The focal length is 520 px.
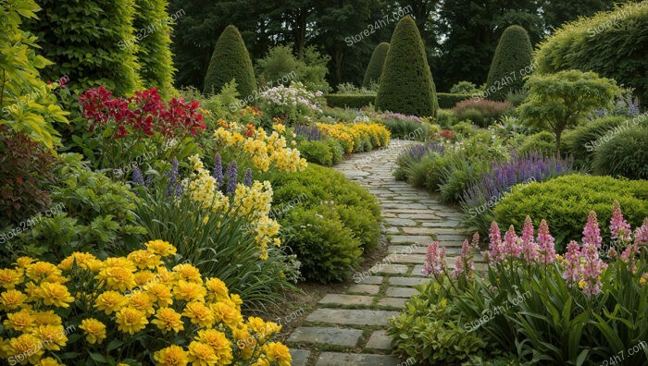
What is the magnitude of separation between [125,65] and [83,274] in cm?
335

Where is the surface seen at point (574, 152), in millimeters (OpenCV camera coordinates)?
(3702, -459, 7672)

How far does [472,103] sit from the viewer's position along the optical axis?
18.5 meters

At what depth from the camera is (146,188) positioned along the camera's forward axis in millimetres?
3555

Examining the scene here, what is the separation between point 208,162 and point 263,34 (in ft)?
99.1

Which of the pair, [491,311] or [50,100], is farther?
[50,100]

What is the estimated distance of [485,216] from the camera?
510 cm

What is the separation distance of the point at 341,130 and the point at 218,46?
20.8 ft

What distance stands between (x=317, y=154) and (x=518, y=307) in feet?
20.8

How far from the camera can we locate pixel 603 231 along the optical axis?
4.45 meters

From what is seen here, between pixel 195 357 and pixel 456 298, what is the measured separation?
5.10 ft

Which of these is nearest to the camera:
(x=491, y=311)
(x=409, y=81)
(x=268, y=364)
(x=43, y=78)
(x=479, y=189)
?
(x=268, y=364)

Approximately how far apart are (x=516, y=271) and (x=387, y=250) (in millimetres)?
2308

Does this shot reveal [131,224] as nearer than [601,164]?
Yes

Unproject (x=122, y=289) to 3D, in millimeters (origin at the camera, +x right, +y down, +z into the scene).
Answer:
(-793, 421, 2043)

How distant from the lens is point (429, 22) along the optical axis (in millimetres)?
35250

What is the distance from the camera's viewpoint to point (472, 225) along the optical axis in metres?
5.52

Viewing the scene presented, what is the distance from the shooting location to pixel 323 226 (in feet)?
13.8

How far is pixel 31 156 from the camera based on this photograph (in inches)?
100

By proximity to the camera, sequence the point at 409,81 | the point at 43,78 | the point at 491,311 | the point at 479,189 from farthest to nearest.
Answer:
the point at 409,81 → the point at 479,189 → the point at 43,78 → the point at 491,311

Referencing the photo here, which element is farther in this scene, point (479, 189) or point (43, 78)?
point (479, 189)

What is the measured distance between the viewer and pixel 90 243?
2643mm

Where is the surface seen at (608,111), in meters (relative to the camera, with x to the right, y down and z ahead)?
(4.98, -1.25, 9.07)
